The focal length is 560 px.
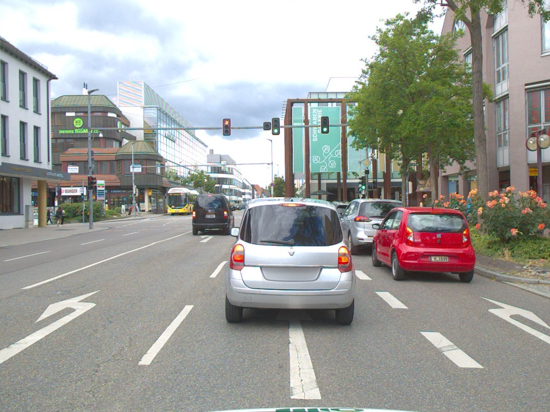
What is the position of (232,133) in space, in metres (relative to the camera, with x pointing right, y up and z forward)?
(-2.64, 4.31, 34.63)

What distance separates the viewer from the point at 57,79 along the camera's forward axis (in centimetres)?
4101

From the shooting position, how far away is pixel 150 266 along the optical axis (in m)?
12.9

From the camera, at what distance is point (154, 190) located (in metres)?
76.2

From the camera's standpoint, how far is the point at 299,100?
212 feet

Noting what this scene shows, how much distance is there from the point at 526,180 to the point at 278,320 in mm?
26257

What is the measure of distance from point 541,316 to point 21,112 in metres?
35.7

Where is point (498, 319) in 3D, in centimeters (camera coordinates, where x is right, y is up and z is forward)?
(304, -148, 748)

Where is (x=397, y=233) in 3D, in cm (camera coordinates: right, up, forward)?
(255, -54, 1149)

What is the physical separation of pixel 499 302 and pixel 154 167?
194ft

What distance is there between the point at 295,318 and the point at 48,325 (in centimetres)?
305

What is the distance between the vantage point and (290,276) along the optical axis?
6.60 m

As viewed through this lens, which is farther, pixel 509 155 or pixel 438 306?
pixel 509 155

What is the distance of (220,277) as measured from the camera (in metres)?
11.1

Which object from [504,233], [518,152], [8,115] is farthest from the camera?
[8,115]

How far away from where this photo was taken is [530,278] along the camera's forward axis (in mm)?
10809

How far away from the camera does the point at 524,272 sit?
11355 mm

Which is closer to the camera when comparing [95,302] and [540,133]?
[95,302]

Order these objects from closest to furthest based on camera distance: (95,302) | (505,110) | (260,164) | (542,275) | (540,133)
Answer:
(95,302) → (542,275) → (540,133) → (505,110) → (260,164)

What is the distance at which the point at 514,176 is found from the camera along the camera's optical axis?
96.9 ft

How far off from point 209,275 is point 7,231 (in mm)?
24228

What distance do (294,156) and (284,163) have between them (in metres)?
13.8
